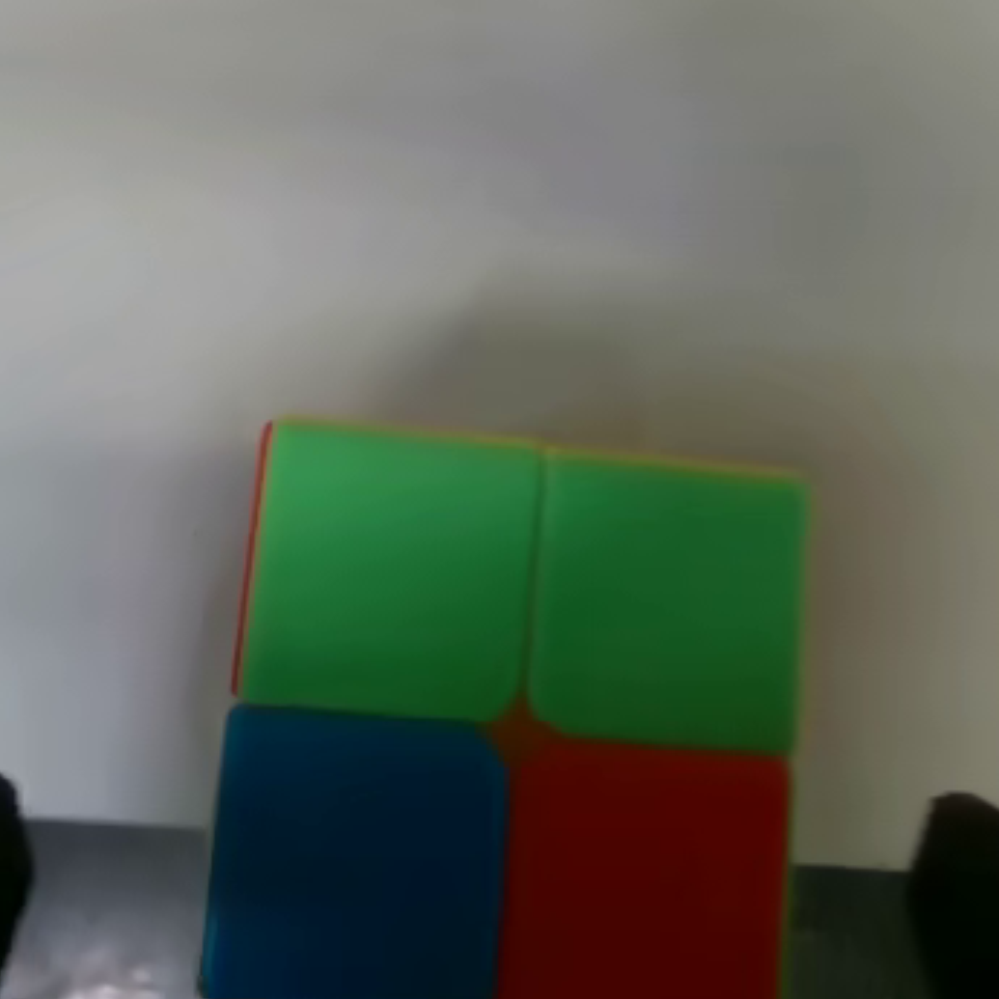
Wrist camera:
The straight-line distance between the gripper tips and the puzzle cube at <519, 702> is 12 mm.
